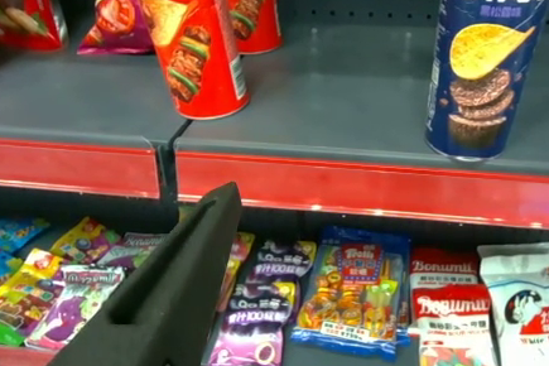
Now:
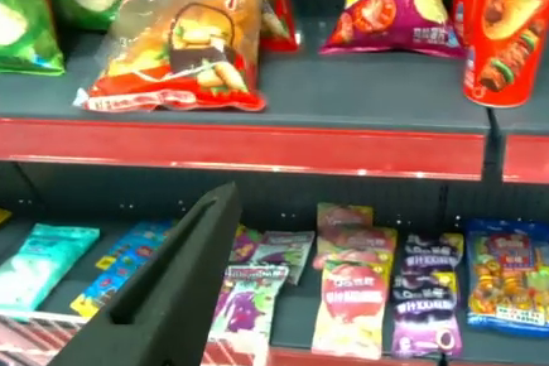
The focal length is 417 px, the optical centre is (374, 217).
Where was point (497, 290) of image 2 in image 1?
[330, 304]
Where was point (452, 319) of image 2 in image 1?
[278, 333]
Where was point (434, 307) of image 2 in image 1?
[264, 318]
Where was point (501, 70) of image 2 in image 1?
[180, 79]
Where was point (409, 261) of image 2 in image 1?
[257, 269]
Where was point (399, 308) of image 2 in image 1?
[230, 318]
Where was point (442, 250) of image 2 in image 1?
[294, 259]
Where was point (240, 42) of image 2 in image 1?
out of view
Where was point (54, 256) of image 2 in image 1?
out of view
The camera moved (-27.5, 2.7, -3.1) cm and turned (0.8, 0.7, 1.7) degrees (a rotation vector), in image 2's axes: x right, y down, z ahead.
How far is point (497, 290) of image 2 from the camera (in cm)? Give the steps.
Same point in image 1: (330, 304)
Lens distortion: small
With the camera's turn undone = (330, 304) rotated by (-0.8, -0.7, -1.7) degrees = (327, 312)
Parallax in x = 327 - 497 = -170 px
Pixels from centre = 327 - 374 = -47 px
Depth = (focal length · move right - pixels from centre · move ahead) / parallax = (417 · (-27.5) - (-47) · (-3.1)) / (-170) = (-11467.5 - 145.7) / (-170) = -11613.2 / (-170) = 68.3 cm
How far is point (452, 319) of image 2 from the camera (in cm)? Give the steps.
Same point in image 1: (278, 333)
Lens distortion: small
With the camera's turn undone = (278, 333) rotated by (-0.8, -0.7, -1.7) degrees = (276, 343)
Parallax in x = 276 - 452 = -176 px
Pixels from centre = 276 - 374 = -98 px
Depth = (focal length · move right - pixels from centre · move ahead) / parallax = (417 · (-27.5) - (-98) · (-3.1)) / (-176) = (-11467.5 - 303.8) / (-176) = -11771.3 / (-176) = 66.9 cm
